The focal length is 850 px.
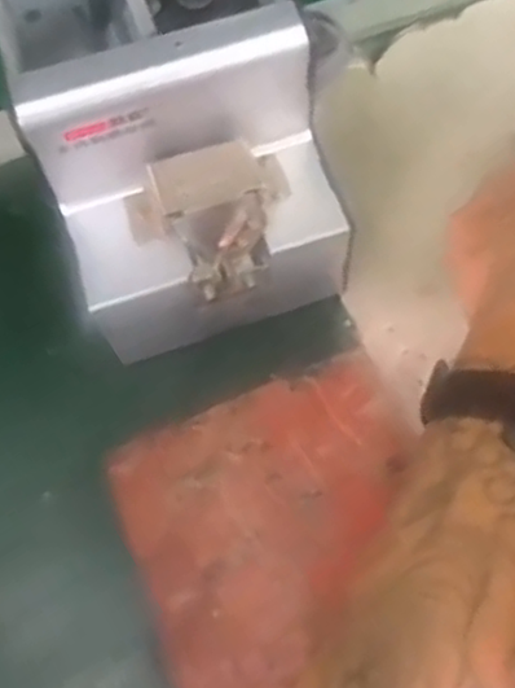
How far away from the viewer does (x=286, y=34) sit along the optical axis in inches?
13.15

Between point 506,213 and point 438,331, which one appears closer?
point 506,213

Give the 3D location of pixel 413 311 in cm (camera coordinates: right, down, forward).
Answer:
(8.2, -1.7, 44.3)

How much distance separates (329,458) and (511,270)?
11.3 cm

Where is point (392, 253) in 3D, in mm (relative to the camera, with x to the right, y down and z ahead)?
(73, -49, 455)

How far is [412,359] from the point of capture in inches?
17.09

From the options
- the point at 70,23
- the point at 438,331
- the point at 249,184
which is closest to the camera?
the point at 249,184

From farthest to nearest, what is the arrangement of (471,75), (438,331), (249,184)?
(471,75) → (438,331) → (249,184)

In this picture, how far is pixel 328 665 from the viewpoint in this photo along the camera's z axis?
272 mm

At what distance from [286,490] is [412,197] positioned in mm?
185

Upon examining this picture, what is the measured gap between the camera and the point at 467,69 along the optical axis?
0.487m

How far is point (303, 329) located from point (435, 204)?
4.09 inches

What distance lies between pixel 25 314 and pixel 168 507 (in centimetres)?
13.3

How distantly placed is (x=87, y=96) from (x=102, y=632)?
9.28 inches

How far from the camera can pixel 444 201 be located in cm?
46.0

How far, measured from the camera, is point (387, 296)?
449 mm

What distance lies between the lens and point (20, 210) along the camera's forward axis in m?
0.462

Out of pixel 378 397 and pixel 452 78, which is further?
pixel 452 78

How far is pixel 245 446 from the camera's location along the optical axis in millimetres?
381

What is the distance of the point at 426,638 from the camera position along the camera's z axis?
0.879ft

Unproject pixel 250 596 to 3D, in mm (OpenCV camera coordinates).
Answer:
(-3, 103, 361)

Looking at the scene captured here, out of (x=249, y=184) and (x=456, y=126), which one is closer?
(x=249, y=184)

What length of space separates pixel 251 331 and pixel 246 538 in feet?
0.377
